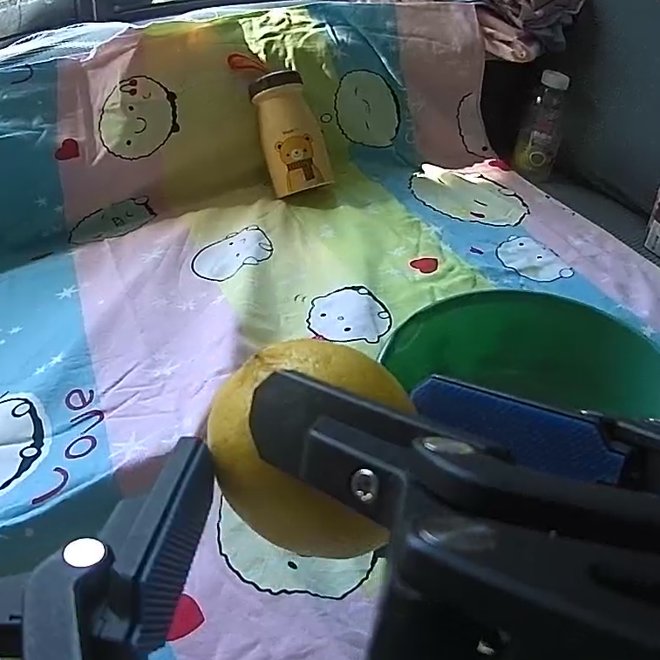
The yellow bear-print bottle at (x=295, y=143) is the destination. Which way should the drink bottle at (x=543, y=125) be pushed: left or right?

Left.

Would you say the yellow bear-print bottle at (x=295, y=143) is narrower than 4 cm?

No.

